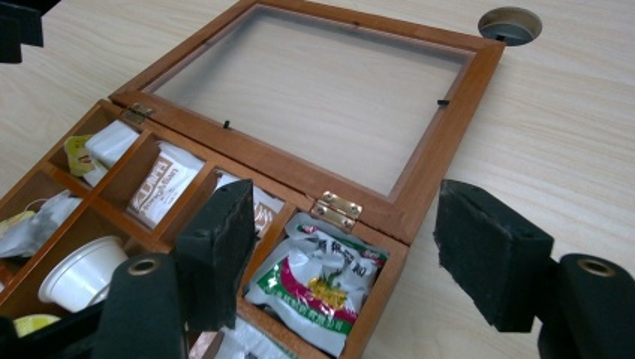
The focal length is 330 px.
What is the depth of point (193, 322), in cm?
6.9
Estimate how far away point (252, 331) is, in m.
0.156
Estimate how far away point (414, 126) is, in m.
0.252
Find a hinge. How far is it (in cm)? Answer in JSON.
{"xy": [336, 210], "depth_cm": 17.7}
